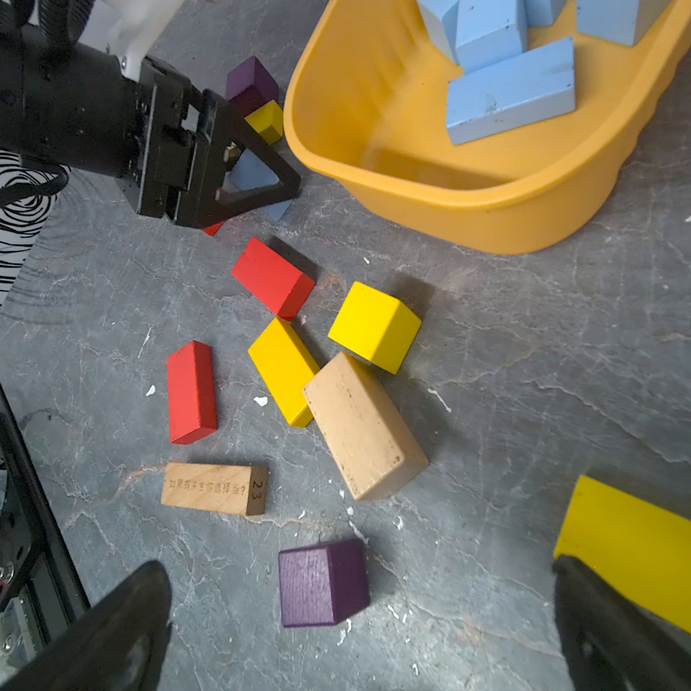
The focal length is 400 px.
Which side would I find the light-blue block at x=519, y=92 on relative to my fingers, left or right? Right!
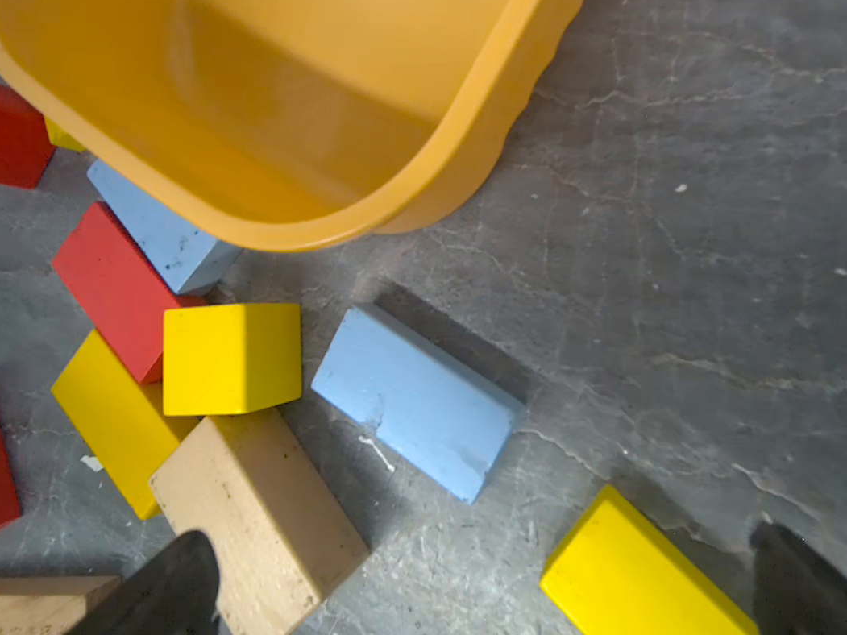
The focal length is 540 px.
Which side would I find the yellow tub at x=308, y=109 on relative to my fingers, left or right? Left!
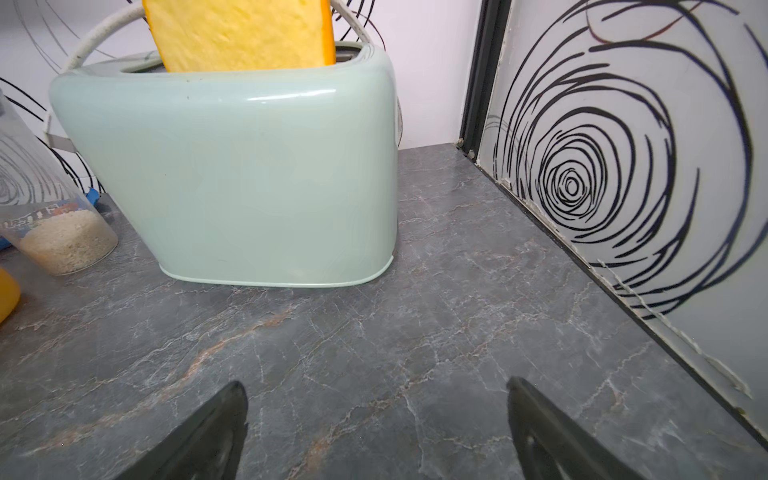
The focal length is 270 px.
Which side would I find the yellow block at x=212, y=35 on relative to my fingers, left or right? Left!
